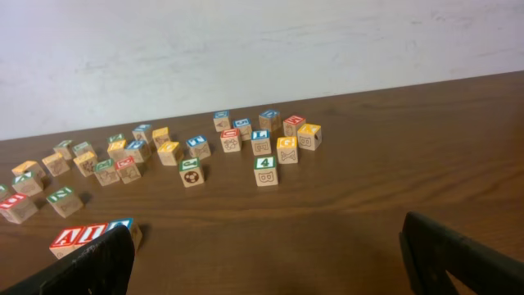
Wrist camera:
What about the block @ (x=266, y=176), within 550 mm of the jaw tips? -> Yes.
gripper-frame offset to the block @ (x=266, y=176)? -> Right by 8 mm, then down by 120 mm, then forward by 247 mm.
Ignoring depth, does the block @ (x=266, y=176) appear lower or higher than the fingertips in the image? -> Higher.
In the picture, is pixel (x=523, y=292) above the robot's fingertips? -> No.
